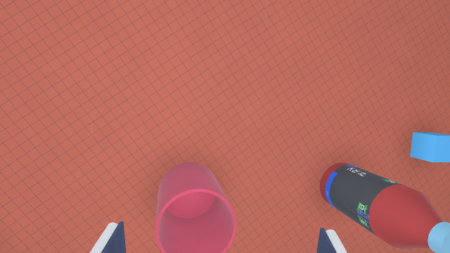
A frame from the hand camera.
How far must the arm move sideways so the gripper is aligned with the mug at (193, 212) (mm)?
left: 42 mm
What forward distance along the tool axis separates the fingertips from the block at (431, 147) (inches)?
11.1 in
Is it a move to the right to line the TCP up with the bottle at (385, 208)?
yes
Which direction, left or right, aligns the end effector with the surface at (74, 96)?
left
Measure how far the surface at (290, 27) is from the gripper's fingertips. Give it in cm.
32.3 cm
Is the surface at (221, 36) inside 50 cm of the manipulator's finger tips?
yes
